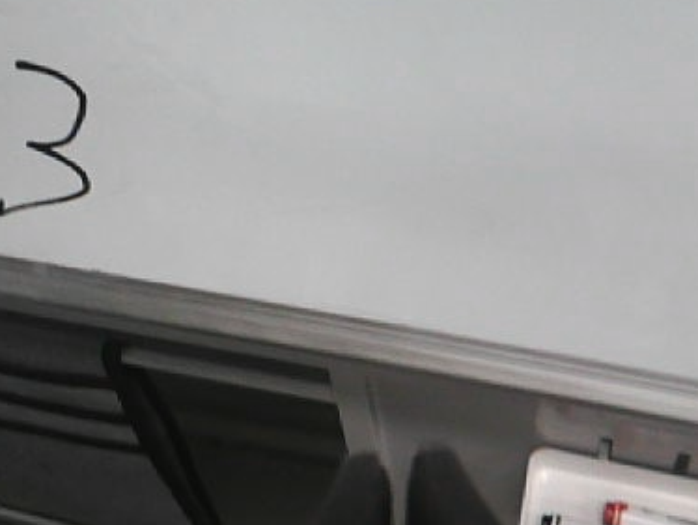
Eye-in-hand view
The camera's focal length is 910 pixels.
[request] What is the Euclidean distance between the spot at (x=366, y=129) and the spot at (x=135, y=182)?
A: 11 cm B: 5 cm
[reply] A
[request] How far back from the lens is the spot at (x=361, y=42)?
A: 66 cm B: 36 cm
[reply] B
[request] Is the spot at (x=269, y=297) located more distant from the camera compared to the spot at (x=139, y=361)?
A: Yes B: No
[reply] B
[request] In the actual world, the spot at (x=139, y=361) is how far from the spot at (x=370, y=133)?
A: 2 cm B: 12 cm C: 25 cm D: 5 cm
[reply] C
[request] Kindly provide the distance between the spot at (x=348, y=387) and the spot at (x=269, y=297).
A: 7 cm B: 11 cm
[reply] B
[request] For this image, determine the depth of the spot at (x=135, y=182).
A: 26 cm B: 42 cm
[reply] B
[request] How much farther into the scene does the spot at (x=348, y=387) lie than the spot at (x=370, y=133)?
A: 7 cm B: 24 cm C: 47 cm D: 13 cm
[reply] D
